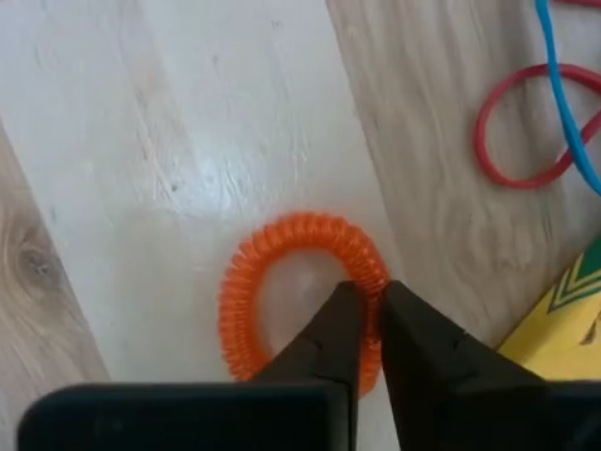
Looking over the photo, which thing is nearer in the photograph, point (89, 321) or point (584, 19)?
point (584, 19)

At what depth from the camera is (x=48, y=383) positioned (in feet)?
0.36

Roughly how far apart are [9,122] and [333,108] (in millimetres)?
75

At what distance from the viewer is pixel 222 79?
0.310ft

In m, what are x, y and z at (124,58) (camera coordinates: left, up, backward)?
(0.040, 0.038, -0.095)

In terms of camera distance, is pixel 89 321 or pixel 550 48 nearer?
pixel 550 48

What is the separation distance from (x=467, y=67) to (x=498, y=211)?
0.114 ft

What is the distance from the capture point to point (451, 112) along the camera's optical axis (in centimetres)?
9.2

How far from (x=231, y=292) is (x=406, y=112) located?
0.197 ft

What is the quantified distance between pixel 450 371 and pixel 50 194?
0.10m

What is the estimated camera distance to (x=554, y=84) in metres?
0.09

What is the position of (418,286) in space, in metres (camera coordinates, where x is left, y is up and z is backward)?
(-0.030, -0.015, -0.099)

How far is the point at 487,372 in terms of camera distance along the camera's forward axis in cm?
5.8

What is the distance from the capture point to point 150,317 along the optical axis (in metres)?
0.10

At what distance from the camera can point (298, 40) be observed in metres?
0.09

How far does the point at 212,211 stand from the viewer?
10.0 centimetres
